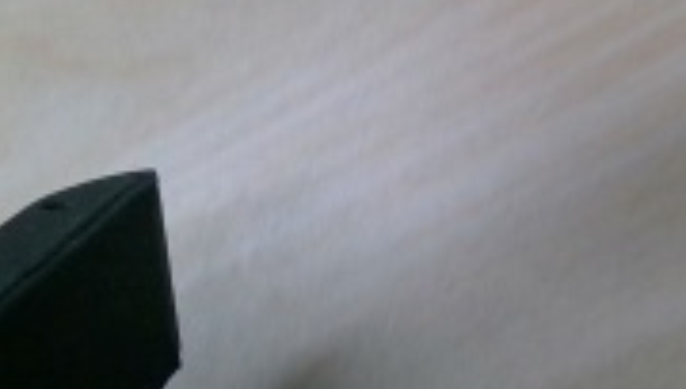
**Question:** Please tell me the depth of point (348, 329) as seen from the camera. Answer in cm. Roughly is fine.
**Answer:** 11 cm

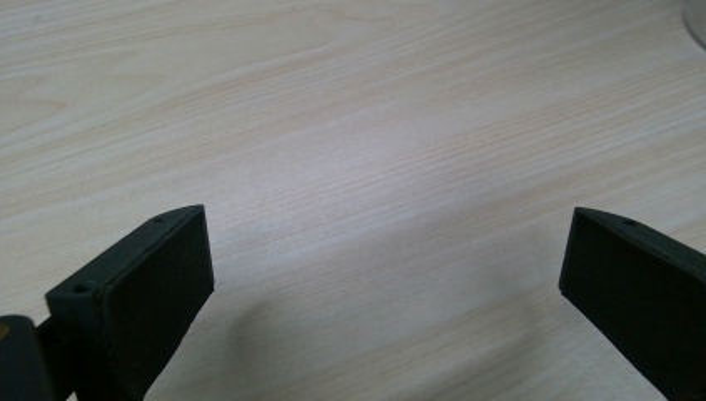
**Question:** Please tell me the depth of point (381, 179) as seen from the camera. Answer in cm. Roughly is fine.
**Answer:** 13 cm

